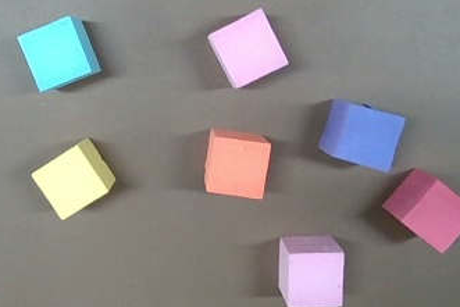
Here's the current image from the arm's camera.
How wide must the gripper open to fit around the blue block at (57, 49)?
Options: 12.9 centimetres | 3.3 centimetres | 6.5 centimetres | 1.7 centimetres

6.5 centimetres

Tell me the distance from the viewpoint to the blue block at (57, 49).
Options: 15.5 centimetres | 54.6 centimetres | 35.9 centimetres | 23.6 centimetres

54.6 centimetres

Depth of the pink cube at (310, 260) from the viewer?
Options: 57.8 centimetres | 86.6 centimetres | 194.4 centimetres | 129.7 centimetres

57.8 centimetres

